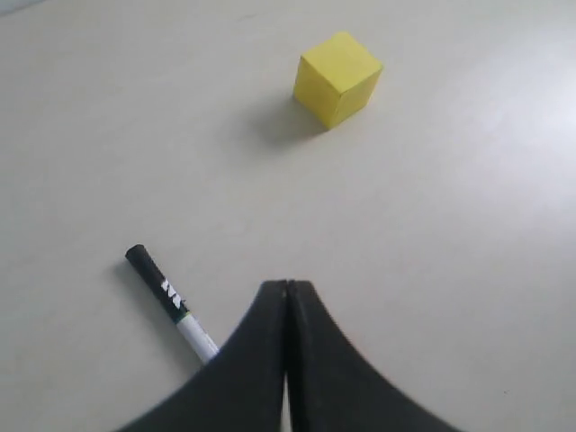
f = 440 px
Operator: Which object, the marker at x=166, y=292 or the cube at x=339, y=78, has more distance to the camera?
Robot: cube
Operator: Measure the width of the cube at x=339, y=78 from the image. Give it in centimeters. Just the number.
Robot: 8.6
Operator: dist the cube at x=339, y=78 to the marker at x=166, y=292 in centimeters? Just the number.
Robot: 25.8
